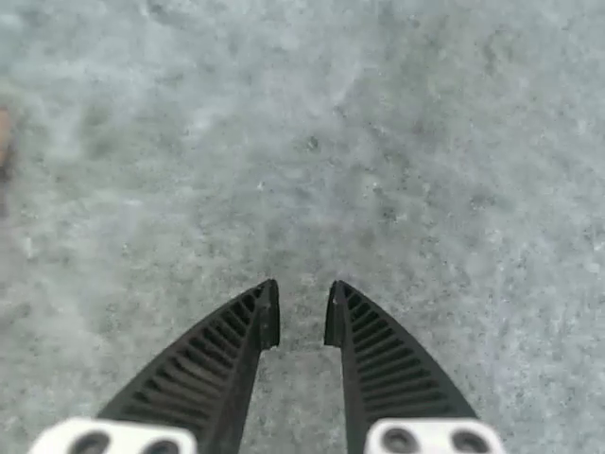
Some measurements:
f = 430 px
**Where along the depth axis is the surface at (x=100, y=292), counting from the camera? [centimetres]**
approximately 13 cm

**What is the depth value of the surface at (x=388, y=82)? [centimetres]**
approximately 15 cm

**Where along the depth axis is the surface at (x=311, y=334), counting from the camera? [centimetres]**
approximately 14 cm

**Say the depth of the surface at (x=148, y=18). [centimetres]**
approximately 14 cm

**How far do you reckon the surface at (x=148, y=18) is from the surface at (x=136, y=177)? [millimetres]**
approximately 51 mm

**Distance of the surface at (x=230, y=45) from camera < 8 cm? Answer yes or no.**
no

